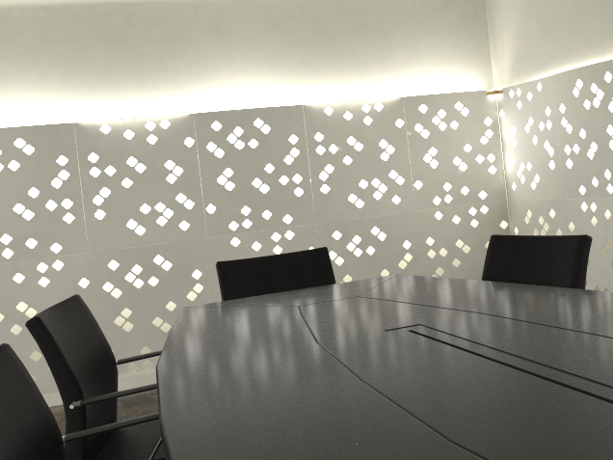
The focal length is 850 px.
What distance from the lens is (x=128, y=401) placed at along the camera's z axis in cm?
435

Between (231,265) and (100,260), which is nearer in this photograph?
(231,265)

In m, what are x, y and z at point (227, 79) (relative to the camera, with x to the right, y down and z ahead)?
(-0.43, -0.82, 4.65)

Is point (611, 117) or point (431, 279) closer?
point (431, 279)

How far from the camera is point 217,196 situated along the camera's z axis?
452 cm

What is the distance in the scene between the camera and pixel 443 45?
5.01 metres

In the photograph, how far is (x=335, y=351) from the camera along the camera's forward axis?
1.77 meters

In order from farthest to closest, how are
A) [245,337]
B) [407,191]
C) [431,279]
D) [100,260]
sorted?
[407,191] → [100,260] → [431,279] → [245,337]

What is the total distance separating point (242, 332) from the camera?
213 centimetres

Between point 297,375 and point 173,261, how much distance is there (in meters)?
2.92

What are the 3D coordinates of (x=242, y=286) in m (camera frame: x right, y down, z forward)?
(-0.22, 0.20, 3.02)

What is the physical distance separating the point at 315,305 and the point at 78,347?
65 cm

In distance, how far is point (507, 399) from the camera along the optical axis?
1281mm

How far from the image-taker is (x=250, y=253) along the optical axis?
4587mm

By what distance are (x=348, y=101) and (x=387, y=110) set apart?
0.77 feet

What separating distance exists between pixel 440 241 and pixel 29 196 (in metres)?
2.23

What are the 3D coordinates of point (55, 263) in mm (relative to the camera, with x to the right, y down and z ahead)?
(-1274, 169, 4435)

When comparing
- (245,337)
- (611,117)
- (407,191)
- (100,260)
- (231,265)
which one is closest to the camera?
(245,337)

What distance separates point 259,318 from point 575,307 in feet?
2.72

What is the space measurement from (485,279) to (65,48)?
2.65 meters

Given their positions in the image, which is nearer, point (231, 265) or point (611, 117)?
point (231, 265)

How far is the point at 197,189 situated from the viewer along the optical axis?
448 centimetres

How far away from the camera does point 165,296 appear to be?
445cm
